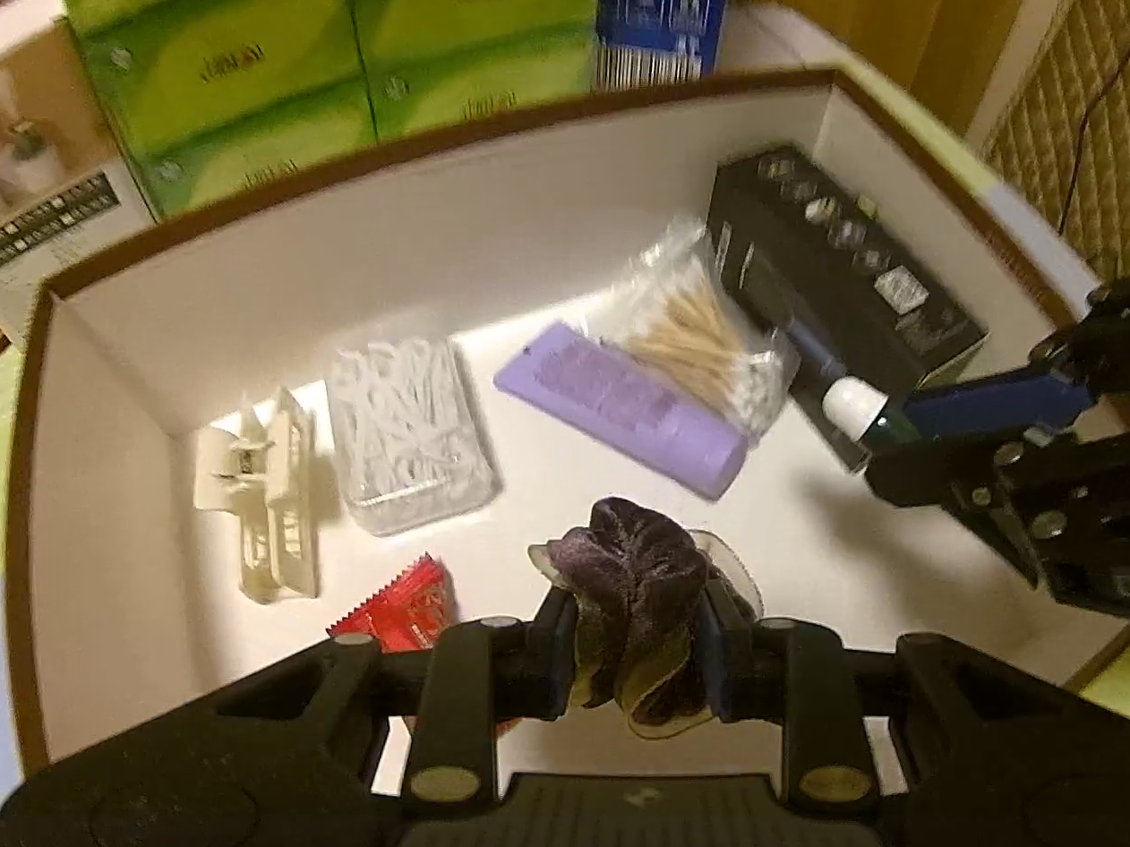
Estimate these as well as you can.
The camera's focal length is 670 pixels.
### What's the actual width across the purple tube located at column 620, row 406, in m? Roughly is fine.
0.03 m or so.

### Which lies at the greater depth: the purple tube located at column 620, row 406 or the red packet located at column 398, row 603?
The purple tube.

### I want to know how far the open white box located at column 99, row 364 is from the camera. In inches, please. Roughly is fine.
8 in or so.

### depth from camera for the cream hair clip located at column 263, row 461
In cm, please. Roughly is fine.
Looks like 22 cm.

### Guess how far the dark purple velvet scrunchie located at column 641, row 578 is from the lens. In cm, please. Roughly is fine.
Depth: 14 cm.

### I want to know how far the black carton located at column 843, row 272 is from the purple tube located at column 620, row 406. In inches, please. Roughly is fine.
Best guess: 4 in.

